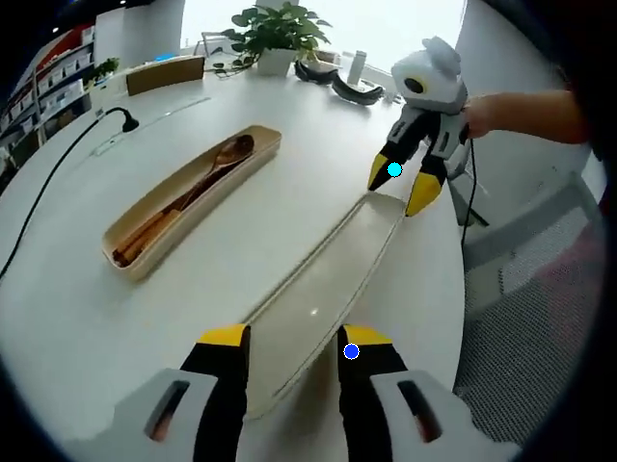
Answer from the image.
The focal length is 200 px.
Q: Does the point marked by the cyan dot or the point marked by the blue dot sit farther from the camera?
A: Farther: the point marked by the cyan dot
